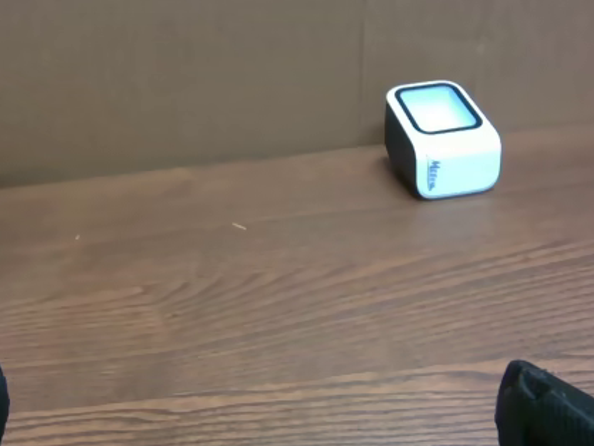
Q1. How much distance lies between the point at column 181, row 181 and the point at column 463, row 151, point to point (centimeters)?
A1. Estimated: 32.1 centimeters.

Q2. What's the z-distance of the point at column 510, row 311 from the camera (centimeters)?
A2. About 34.8 centimeters from the camera.

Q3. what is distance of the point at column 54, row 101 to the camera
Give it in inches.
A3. The point at column 54, row 101 sits about 22.1 inches away.

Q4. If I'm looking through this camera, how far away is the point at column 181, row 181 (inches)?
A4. Roughly 22.3 inches.

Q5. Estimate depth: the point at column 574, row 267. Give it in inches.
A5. Its depth is about 15.3 inches.

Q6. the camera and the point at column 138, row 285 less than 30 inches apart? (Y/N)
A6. Y.

